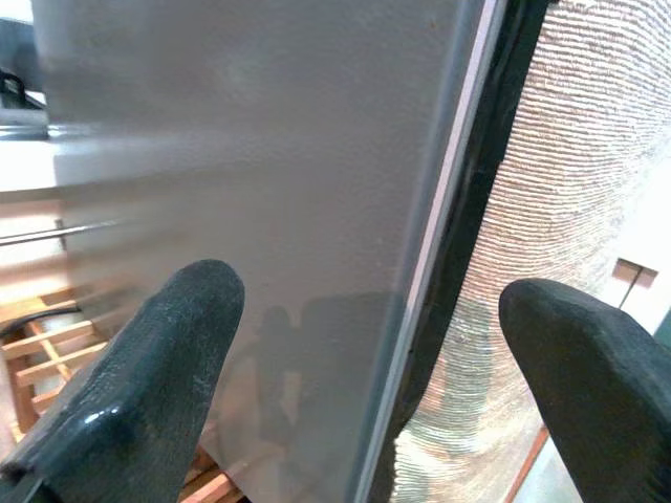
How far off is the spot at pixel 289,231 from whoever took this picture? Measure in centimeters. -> About 19.9 cm from the camera.
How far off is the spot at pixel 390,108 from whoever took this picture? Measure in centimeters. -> About 14.5 cm from the camera.
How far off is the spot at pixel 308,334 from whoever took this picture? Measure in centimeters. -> About 21.3 cm from the camera.
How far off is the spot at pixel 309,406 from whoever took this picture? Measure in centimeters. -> About 23.2 cm from the camera.
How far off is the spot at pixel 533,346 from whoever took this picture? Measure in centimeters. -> About 9.1 cm from the camera.
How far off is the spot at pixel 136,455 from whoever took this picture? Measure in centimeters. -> About 5.8 cm from the camera.
